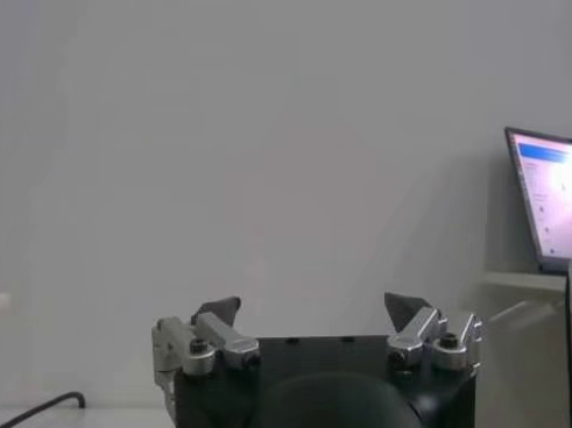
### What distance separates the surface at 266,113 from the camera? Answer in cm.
The surface at 266,113 sits 59.1 centimetres from the camera.

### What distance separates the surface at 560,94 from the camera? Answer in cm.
The surface at 560,94 sits 68.6 centimetres from the camera.

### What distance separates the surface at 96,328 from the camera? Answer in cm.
The surface at 96,328 sits 52.6 centimetres from the camera.

